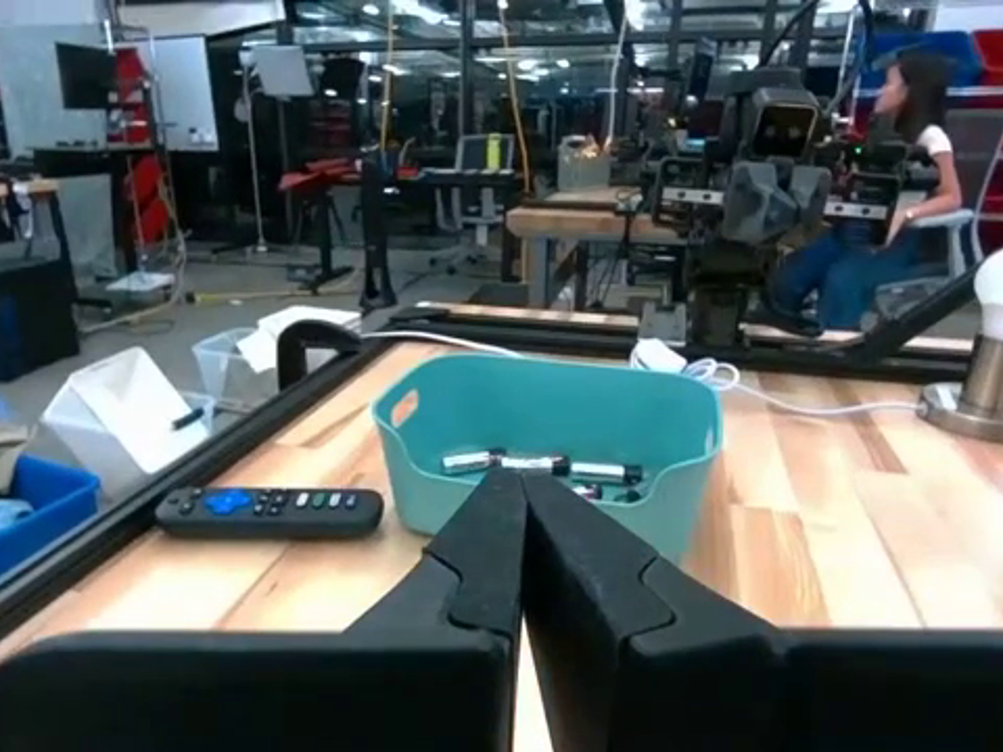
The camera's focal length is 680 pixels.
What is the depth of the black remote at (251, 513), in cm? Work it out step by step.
Real size ≈ 12.8 cm
Edge pixels: (157, 513), (381, 513)
Size in pixels = 381 − 157 = 224 px
Depth = focal length × real size / size in pixels = 680 × 12.8 / 224 = 38.9 cm
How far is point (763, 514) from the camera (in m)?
0.401
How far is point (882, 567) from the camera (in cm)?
35.7
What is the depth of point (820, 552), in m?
0.368
